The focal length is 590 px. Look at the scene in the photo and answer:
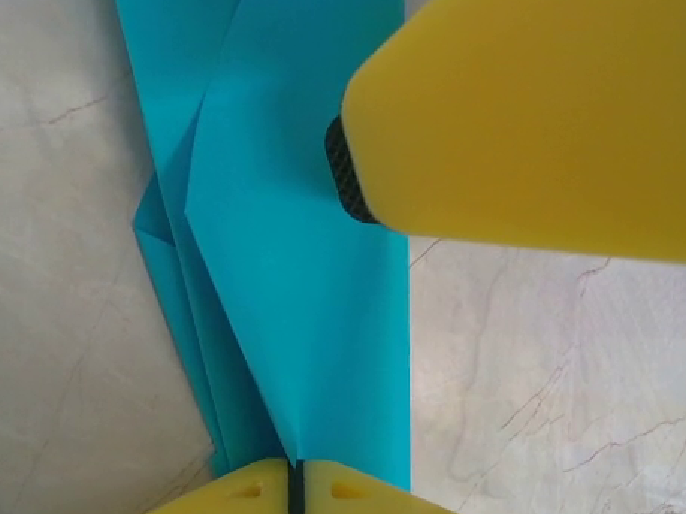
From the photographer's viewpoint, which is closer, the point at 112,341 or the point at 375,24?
the point at 112,341

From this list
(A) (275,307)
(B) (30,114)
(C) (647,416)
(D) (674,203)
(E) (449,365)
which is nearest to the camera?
(D) (674,203)

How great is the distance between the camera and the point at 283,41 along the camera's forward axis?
0.098 m

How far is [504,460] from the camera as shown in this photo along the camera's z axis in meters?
0.139

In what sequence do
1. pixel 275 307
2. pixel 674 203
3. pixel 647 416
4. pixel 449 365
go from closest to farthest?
pixel 674 203
pixel 275 307
pixel 449 365
pixel 647 416

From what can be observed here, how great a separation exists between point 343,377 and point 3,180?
6.3 centimetres

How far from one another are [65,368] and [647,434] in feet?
0.606

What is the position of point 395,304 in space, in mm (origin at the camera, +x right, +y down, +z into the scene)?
(10, 9, 114)

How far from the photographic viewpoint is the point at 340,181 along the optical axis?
0.087m

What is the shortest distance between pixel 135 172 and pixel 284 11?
3.9cm

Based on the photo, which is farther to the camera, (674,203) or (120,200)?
(120,200)

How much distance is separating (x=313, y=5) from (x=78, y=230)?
0.057m

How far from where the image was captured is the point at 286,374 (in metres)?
0.095

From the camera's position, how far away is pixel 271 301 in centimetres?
9.4

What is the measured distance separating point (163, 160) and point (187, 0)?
0.082ft

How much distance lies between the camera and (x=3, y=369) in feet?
0.226

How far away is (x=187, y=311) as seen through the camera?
0.281 ft

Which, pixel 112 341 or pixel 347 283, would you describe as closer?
pixel 112 341

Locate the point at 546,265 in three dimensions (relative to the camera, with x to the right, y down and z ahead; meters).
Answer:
(0.053, 0.002, 0.159)

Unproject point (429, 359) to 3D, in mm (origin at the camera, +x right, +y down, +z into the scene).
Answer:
(18, 21, 124)

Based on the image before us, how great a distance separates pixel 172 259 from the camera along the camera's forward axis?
85 millimetres

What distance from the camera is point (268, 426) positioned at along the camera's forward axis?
3.65 inches

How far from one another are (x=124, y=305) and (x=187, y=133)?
0.088 ft
